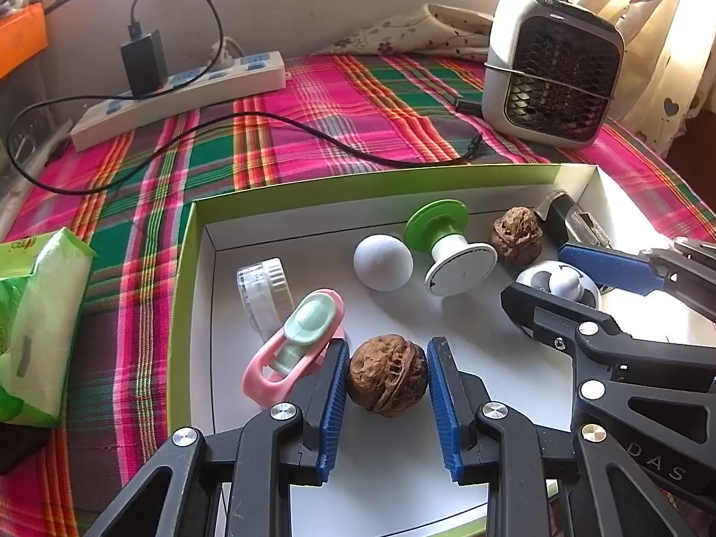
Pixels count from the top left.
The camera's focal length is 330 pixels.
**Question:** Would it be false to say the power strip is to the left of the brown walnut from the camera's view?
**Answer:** No

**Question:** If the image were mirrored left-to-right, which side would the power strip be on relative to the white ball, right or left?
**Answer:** Right

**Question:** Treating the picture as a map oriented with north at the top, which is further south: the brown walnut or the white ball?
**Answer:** The brown walnut

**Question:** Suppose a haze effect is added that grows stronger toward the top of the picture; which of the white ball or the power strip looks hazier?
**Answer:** The power strip

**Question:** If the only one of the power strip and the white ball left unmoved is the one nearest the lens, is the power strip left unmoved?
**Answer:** No

